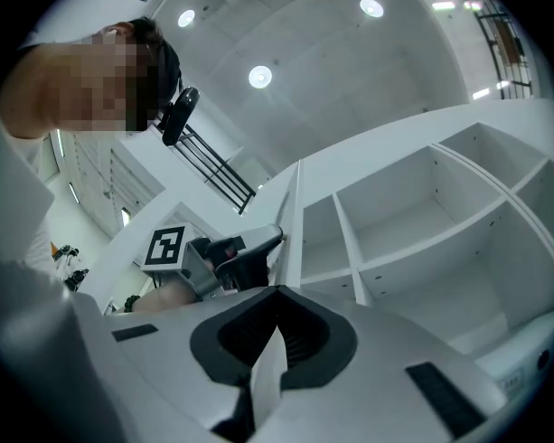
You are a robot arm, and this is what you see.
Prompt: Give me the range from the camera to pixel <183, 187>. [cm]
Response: 134 centimeters

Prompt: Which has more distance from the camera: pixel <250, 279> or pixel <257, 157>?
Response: pixel <257, 157>

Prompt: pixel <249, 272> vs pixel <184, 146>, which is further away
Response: pixel <184, 146>

